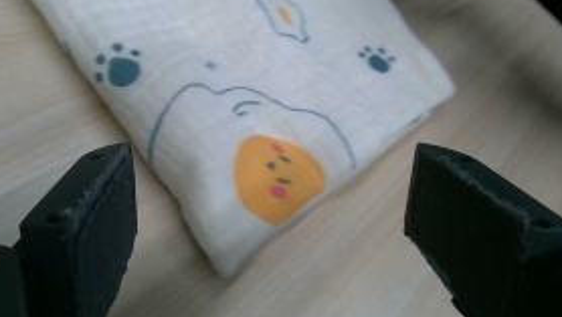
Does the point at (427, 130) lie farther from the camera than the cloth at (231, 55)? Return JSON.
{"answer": true}
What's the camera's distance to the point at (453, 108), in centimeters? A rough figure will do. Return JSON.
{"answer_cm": 24}
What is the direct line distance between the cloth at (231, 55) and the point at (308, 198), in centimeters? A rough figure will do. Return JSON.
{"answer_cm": 6}
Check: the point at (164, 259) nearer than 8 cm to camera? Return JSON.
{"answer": false}
